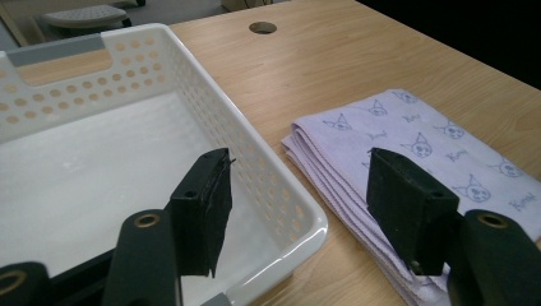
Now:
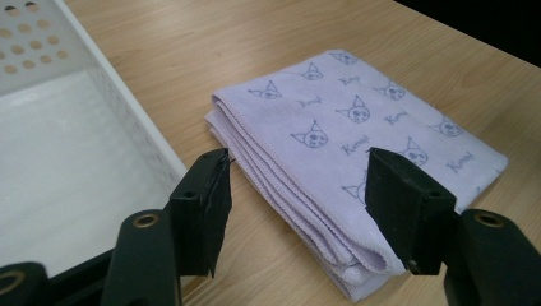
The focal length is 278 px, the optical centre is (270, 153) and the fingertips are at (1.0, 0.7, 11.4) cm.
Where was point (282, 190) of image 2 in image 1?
[358, 212]
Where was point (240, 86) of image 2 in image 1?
[315, 116]
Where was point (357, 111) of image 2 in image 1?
[420, 147]
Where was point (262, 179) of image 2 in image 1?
[338, 200]
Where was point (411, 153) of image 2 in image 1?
[473, 189]
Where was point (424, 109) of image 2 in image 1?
[483, 149]
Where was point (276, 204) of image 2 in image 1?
[352, 224]
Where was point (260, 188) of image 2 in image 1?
[337, 208]
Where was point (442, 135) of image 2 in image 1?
[502, 175]
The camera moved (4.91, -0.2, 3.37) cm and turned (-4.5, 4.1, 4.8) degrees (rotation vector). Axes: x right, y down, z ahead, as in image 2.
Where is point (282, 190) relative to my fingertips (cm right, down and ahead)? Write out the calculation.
In image 1: (358, 212)
Lens distortion: small
Without the rotation = (358, 212) rotated by (4.5, -4.1, -4.8) degrees = (339, 182)
Disparity in x = 339 - 282 = 57 px
Pixels from centre = 339 - 270 = 69 px
Depth = (focal length * move right - pixels from centre * move ahead) / disparity = (278 * 4.91 - 69 * 3.37) / 57 = (1364.98 - 232.53) / 57 = 1132.45 / 57 = 19.9 cm
Right of the camera = (x - centre x) * depth / focal length = (282 - 270) * 19.9 / 278 = 0.9 cm
Down from the camera = (y - centre y) * depth / focal length = (190 - 153) * 19.9 / 278 = 2.6 cm
From the fingertips = (right, down, depth) - fingertips = (0.9, 2.6, 19.9) - (1.0, 0.7, 11.4) = (-0.1, 1.9, 8.5) cm
Would the fingertips close on that exact spot? no
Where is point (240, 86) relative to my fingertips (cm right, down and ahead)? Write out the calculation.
In image 1: (315, 116)
Lens distortion: small
Without the rotation = (315, 116) rotated by (4.5, -4.1, -4.8) degrees = (291, 91)
Disparity in x = 291 - 240 = 51 px
Pixels from centre = 291 - 270 = 21 px
Depth = (focal length * move right - pixels from centre * move ahead) / disparity = (278 * 4.91 - 21 * 3.37) / 51 = (1364.98 - 70.77) / 51 = 1294.21 / 51 = 25.4 cm
Right of the camera = (x - centre x) * depth / focal length = (240 - 270) * 25.4 / 278 = -2.7 cm
Down from the camera = (y - centre y) * depth / focal length = (86 - 153) * 25.4 / 278 = -6.1 cm
From the fingertips = (right, down, depth) - fingertips = (-2.7, -6.1, 25.4) - (1.0, 0.7, 11.4) = (-3.7, -6.8, 14.0) cm
Would the fingertips close on that exact spot? no
